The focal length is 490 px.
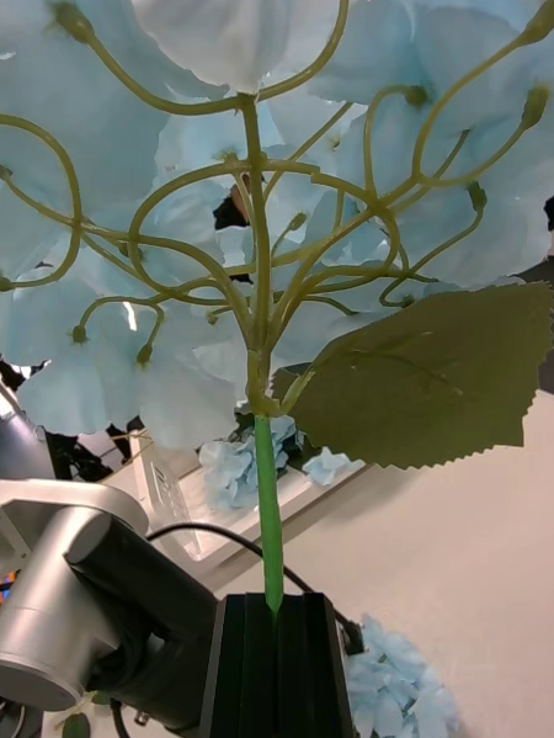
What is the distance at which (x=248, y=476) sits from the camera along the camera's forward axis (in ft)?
2.23

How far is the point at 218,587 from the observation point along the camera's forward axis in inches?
23.44

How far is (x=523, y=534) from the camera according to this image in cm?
48.0

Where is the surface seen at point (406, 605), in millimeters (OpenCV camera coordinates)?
(126, 230, 471)

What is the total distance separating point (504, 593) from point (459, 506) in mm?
111

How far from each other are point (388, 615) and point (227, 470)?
0.943 ft

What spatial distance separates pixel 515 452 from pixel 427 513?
0.13 metres

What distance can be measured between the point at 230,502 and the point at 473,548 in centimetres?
32.9

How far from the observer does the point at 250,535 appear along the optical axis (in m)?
0.61

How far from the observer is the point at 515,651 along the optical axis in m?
0.40

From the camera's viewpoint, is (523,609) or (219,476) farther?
(219,476)

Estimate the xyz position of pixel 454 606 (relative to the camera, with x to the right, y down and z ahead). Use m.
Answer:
(0.165, 0.221, 0.450)

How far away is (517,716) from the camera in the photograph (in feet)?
1.19

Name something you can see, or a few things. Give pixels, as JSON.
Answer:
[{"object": "blue flower", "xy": [260, 219]}]

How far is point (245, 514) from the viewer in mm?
674

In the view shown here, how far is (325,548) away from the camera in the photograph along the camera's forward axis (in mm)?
573
